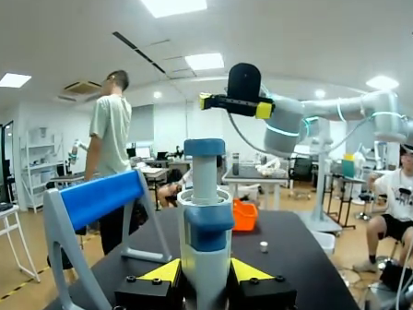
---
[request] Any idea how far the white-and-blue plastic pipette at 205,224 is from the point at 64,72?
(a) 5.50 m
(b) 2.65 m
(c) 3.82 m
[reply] (c) 3.82 m
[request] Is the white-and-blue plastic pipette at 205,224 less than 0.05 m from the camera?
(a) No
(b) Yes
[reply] (a) No
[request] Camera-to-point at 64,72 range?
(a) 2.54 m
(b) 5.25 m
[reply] (a) 2.54 m
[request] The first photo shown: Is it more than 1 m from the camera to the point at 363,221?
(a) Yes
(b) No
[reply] (a) Yes
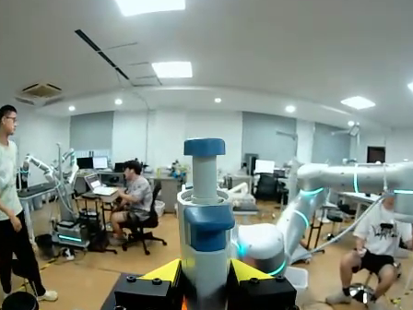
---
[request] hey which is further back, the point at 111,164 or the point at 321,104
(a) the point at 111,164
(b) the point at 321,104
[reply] (a) the point at 111,164
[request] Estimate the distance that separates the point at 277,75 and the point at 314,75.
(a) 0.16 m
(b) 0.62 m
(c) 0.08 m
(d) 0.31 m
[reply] (b) 0.62 m
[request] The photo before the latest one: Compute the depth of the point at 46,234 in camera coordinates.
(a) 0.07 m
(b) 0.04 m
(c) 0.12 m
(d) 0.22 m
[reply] (d) 0.22 m
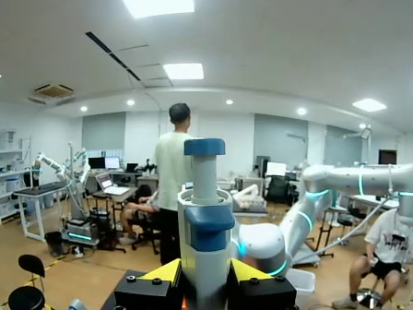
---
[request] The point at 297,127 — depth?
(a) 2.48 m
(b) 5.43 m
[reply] (b) 5.43 m
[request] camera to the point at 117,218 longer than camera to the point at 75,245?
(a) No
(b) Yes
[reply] (b) Yes
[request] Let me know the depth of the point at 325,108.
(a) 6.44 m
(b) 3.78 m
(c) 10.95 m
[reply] (b) 3.78 m
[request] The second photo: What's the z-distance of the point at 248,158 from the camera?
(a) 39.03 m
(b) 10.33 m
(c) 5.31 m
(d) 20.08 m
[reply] (c) 5.31 m
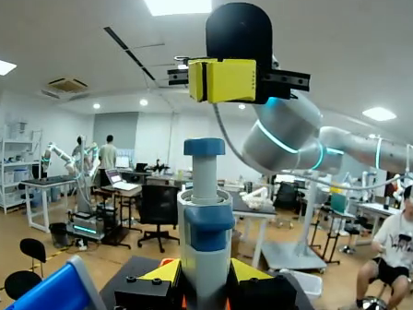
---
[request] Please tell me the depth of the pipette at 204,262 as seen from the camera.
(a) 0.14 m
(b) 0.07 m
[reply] (b) 0.07 m
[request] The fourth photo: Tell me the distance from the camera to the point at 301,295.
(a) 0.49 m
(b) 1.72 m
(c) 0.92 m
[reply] (a) 0.49 m
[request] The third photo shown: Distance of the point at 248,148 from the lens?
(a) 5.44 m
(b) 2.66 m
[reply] (a) 5.44 m
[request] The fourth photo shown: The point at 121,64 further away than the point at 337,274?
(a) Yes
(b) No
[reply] (a) Yes
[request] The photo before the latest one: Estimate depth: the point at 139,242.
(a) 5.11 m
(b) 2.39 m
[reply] (b) 2.39 m
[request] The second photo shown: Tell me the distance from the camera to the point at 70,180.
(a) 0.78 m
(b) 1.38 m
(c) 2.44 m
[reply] (c) 2.44 m
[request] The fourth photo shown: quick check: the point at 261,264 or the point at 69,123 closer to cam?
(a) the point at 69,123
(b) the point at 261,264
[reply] (b) the point at 261,264
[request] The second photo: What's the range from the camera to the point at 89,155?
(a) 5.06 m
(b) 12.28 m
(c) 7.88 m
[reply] (a) 5.06 m
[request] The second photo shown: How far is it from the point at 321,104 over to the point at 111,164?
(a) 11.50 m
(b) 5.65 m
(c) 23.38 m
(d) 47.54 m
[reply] (b) 5.65 m
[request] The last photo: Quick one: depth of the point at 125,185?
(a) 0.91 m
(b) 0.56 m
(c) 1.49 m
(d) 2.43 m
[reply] (d) 2.43 m
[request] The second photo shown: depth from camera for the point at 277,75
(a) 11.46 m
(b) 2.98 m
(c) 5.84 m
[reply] (b) 2.98 m
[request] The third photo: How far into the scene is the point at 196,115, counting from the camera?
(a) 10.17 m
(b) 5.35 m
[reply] (b) 5.35 m
